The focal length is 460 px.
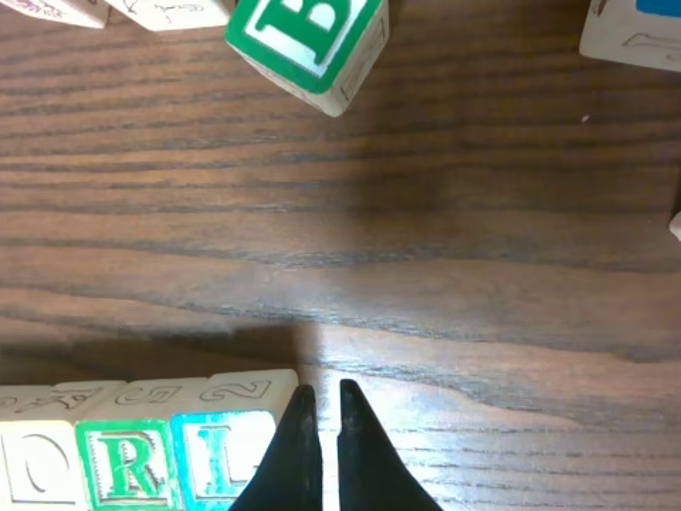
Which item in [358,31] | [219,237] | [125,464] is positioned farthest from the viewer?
[219,237]

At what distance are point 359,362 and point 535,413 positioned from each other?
0.055 metres

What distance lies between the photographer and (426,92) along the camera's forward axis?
5.31 inches

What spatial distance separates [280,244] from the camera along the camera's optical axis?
145 millimetres

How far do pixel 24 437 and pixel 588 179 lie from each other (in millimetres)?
179

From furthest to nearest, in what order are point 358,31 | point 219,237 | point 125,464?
point 219,237 > point 125,464 > point 358,31

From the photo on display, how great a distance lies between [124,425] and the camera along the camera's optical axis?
0.125 metres

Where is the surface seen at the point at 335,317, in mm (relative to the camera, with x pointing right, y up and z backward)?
(-2, -19, -146)

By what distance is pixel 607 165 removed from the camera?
13.1 centimetres

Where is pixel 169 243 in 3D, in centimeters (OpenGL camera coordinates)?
(-5.7, 0.4, -14.9)

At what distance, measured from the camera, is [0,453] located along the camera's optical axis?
131mm

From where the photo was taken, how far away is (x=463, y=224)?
0.138 m

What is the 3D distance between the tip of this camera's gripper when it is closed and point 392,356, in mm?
55

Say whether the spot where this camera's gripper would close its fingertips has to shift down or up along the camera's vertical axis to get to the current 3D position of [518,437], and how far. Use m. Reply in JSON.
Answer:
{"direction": "down", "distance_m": 0.021}

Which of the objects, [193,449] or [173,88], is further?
[173,88]

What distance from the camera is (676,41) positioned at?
0.359 feet

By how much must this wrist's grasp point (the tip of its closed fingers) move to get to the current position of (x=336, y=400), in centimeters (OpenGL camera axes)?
(0.4, -1.2, -5.4)

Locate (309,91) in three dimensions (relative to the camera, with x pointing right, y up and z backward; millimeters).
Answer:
(-7, 39, -109)

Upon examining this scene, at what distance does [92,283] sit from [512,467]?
0.150 metres

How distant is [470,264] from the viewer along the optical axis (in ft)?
0.456

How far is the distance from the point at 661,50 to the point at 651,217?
44mm

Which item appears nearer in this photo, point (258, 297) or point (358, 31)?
point (358, 31)

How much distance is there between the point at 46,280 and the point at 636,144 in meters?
0.191

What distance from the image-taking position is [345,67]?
109 millimetres

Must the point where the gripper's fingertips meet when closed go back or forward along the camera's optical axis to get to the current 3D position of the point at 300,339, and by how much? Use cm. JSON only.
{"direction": "forward", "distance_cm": 5.3}

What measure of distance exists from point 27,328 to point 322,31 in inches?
5.69
